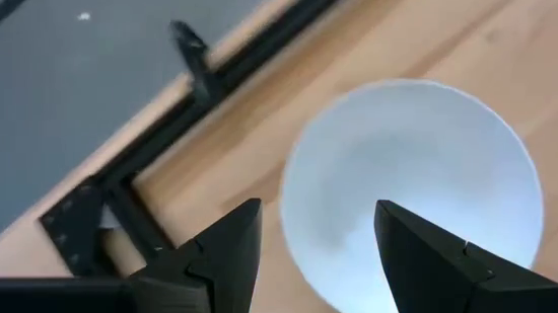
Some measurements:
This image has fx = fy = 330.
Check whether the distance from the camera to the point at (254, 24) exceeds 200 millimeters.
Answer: Yes
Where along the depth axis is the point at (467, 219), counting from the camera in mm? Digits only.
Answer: 250
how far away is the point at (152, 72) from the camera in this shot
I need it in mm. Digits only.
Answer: 1312
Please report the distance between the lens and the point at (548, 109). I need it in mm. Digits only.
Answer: 247
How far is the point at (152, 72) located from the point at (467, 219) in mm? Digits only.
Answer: 1298
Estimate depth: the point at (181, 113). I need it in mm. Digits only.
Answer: 292
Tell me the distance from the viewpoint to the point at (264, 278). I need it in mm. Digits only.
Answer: 274
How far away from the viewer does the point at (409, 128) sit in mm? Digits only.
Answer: 265
